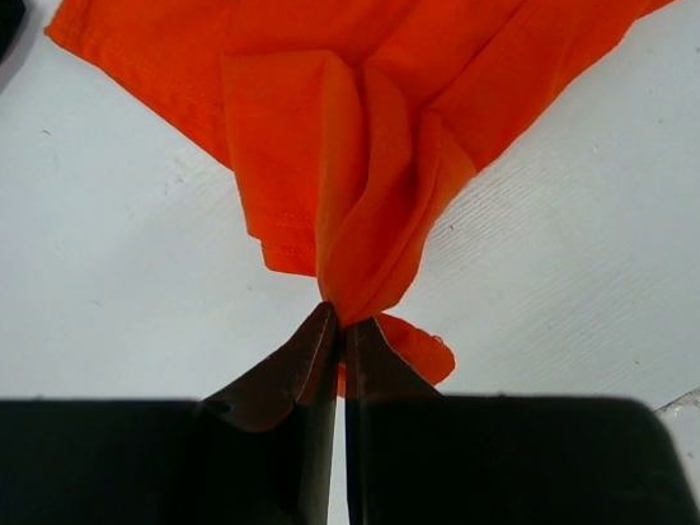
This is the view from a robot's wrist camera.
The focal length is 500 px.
estimated 3D distance, the spot at pixel (639, 169) to the spot at pixel (530, 104):
3.3 in.
estimated 3D distance, the spot at pixel (567, 178) to the spot at pixel (474, 141):
2.7 in.
estimated 3D distance, the spot at pixel (550, 308) to the spot at pixel (267, 143):
8.0 in.
the spot at pixel (530, 104) depth estimate:
10.2 in.
